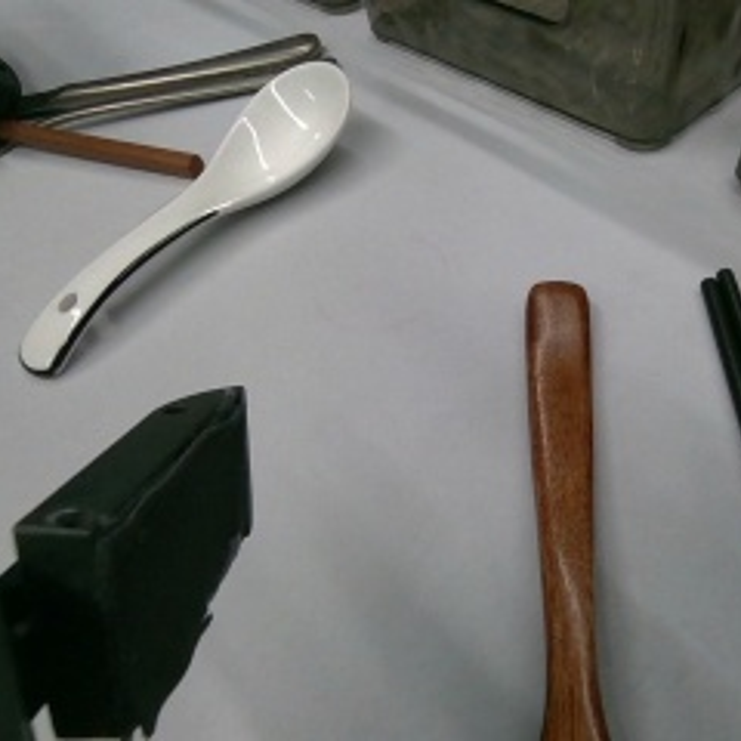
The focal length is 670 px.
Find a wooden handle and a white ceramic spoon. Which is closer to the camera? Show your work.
Wooden handle: at (557, 301), depth ~ 16.7 cm
White ceramic spoon: at (285, 131), depth ~ 21.9 cm
Comparison: 16.7 < 21.9
Closer to the camera: wooden handle
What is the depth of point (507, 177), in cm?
21.3
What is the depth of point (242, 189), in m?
0.209
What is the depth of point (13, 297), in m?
0.204
